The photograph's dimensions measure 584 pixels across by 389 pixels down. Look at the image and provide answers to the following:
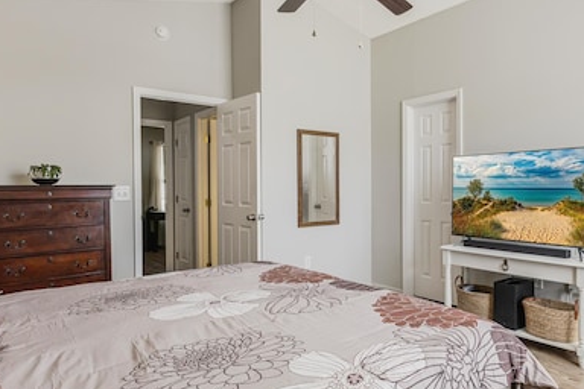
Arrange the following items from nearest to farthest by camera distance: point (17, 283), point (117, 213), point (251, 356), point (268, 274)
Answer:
point (251, 356), point (268, 274), point (17, 283), point (117, 213)

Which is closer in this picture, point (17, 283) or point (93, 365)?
point (93, 365)

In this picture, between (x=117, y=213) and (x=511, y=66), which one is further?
(x=117, y=213)

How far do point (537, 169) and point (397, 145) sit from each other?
1721mm

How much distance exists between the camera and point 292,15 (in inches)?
168

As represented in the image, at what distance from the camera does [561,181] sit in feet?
9.22

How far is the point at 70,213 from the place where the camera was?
3385mm

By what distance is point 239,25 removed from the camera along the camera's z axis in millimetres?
4426

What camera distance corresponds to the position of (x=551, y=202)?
2.87 metres

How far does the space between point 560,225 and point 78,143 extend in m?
3.76

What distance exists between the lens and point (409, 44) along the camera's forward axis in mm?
4332

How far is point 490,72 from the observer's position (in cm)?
355

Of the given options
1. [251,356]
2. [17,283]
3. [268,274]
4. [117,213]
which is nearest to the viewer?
[251,356]

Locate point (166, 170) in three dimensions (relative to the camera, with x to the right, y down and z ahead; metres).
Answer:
(-1.62, -0.31, 6.24)

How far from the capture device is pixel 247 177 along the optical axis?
4203 mm

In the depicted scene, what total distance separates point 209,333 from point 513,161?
2621 mm

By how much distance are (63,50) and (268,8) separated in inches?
67.1

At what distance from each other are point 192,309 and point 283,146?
2694 millimetres

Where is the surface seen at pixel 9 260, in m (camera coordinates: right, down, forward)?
(-1.81, 0.44, 3.20)

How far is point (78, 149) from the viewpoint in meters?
3.90

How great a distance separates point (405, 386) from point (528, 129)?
286 centimetres

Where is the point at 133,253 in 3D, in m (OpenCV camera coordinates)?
(-1.36, 0.52, 4.15)

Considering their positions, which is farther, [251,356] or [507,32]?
[507,32]
